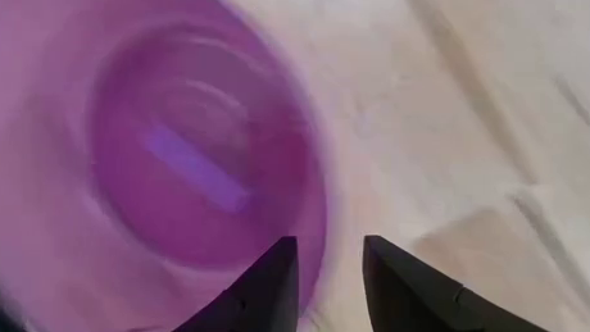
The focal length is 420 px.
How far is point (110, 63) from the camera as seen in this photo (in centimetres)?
15.2

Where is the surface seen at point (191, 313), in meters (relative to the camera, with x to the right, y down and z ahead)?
(-0.042, 0.060, 0.169)

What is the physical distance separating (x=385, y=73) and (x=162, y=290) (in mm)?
122

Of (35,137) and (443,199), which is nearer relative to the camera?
(443,199)

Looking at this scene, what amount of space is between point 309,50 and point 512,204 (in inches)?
3.10

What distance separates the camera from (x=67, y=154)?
0.551 feet

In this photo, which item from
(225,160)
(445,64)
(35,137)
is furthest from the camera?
(35,137)

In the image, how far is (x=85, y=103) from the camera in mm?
159

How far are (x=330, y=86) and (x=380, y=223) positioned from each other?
0.159 feet

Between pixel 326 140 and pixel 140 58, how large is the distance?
0.071 metres

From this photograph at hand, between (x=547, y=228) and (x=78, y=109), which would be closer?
(x=547, y=228)

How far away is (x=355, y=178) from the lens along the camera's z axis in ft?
0.456

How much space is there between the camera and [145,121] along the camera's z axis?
153 mm

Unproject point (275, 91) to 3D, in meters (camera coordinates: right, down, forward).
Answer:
(-0.006, -0.024, 0.138)

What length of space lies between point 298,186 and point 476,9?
0.075 metres

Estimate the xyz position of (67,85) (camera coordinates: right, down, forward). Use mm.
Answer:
(-86, -31, 159)

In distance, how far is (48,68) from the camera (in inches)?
6.26

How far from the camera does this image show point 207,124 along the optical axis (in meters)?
0.146

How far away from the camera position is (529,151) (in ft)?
0.403

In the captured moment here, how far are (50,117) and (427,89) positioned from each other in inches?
5.59

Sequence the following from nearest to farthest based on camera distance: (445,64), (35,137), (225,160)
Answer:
(445,64)
(225,160)
(35,137)

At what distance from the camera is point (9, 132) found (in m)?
0.173

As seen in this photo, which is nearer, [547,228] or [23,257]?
[547,228]
